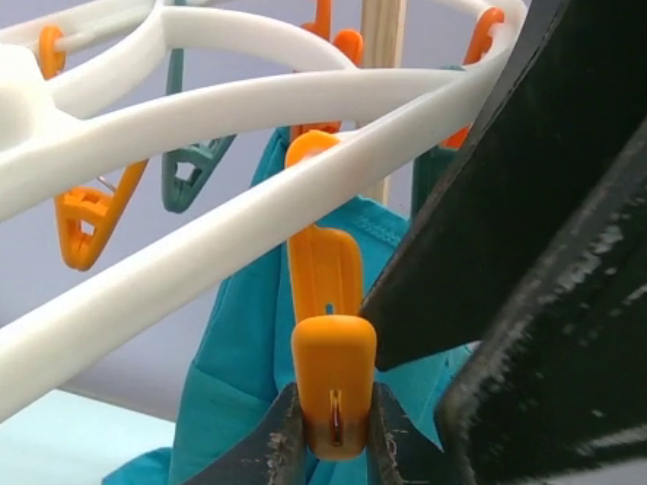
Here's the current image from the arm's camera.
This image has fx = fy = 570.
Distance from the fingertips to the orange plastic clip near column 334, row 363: 31 mm.
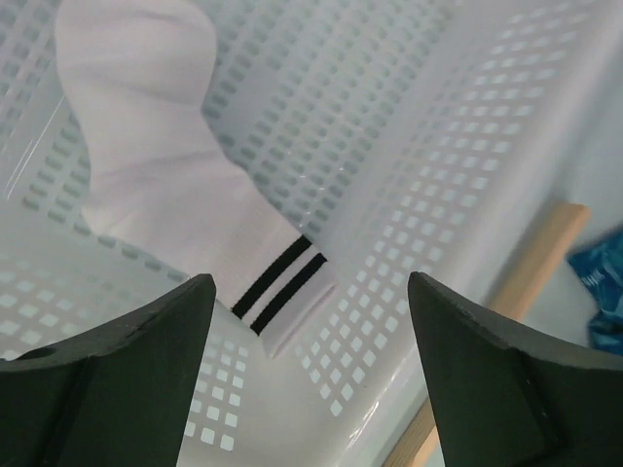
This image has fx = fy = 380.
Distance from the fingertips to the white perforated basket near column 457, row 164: 110 mm.
